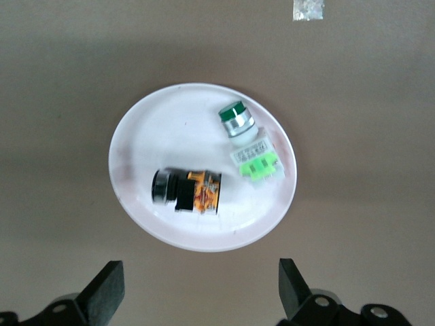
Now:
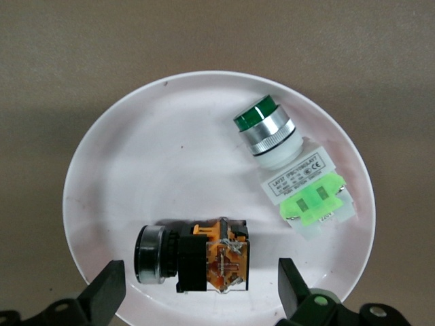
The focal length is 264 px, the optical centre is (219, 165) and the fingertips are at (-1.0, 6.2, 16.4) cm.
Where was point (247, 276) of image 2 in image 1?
[217, 206]
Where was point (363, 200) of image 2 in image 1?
[291, 169]
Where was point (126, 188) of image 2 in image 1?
[148, 145]
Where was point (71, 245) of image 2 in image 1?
[111, 176]
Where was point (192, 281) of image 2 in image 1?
[185, 204]
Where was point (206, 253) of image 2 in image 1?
[194, 190]
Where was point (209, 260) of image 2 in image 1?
[195, 194]
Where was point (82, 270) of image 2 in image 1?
[117, 192]
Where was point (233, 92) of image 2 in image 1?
[220, 94]
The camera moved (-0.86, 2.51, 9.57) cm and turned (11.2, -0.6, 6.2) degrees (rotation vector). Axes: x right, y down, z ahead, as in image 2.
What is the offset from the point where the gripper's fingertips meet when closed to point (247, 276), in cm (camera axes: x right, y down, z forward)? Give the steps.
Match in image 1: (217, 206)
Lens distortion: small
With the camera's turn undone = (217, 206) rotated by (-11.2, 0.6, -6.2) degrees = (227, 261)
Parallax in x = 227 - 247 = -20 px
Pixels from centre = 227 - 219 = 8 px
Depth = (focal length × move right - pixels from centre × move ahead) / parallax = (264 × (-0.86) - 8 × 9.57) / (-20) = (-227.04 - 76.56) / (-20) = -303.6 / (-20) = 15.2 cm
Right of the camera = (x - centre x) × depth / focal length = (247 - 219) × 15.2 / 264 = 1.6 cm
Down from the camera = (y - centre y) × depth / focal length = (276 - 165) × 15.2 / 264 = 6.4 cm
From the fingertips = (right, down, depth) - fingertips = (1.6, 6.4, 15.2) - (-1.0, 6.2, 16.4) = (2.6, 0.2, -1.2) cm
Is that point where the fingertips would close? maybe
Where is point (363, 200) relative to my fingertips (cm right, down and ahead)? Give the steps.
Match in image 1: (291, 169)
Lens distortion: small
With the camera's turn undone = (291, 169) rotated by (-11.2, 0.6, -6.2) degrees = (298, 213)
Parallax in x = 298 - 363 = -65 px
Pixels from centre = 298 - 219 = 79 px
Depth = (focal length × move right - pixels from centre × move ahead) / parallax = (264 × (-0.86) - 79 × 9.57) / (-65) = (-227.04 - 756.03) / (-65) = -983.07 / (-65) = 15.1 cm
Right of the camera = (x - centre x) × depth / focal length = (363 - 219) × 15.1 / 264 = 8.2 cm
Down from the camera = (y - centre y) × depth / focal length = (200 - 165) × 15.1 / 264 = 2.0 cm
From the fingertips = (right, down, depth) - fingertips = (8.2, 2.0, 15.1) - (-1.0, 6.2, 16.4) = (9.2, -4.2, -1.3) cm
Is that point where the fingertips would close? no
